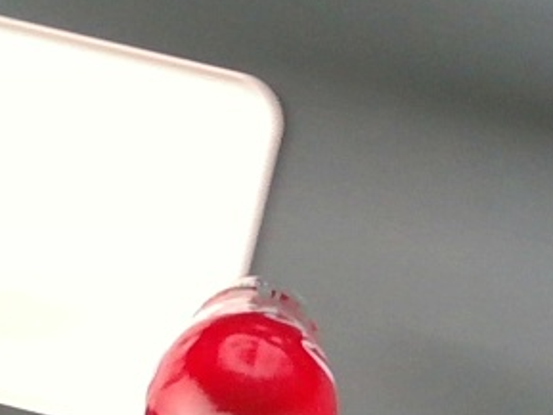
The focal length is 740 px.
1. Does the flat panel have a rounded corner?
Yes, it does.
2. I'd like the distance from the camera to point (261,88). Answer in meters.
0.510 m
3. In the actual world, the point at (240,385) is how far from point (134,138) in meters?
0.372 m
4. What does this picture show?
It shows a close view of a plain grey surface with a flat white item with a raised edge at the left and a shiny, rounded red object at the bottom.
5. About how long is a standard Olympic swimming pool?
50 metres
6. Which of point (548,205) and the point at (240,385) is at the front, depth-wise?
the point at (240,385)
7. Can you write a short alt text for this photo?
A glossy red rounded object beside a bright white panel on a grey surface.
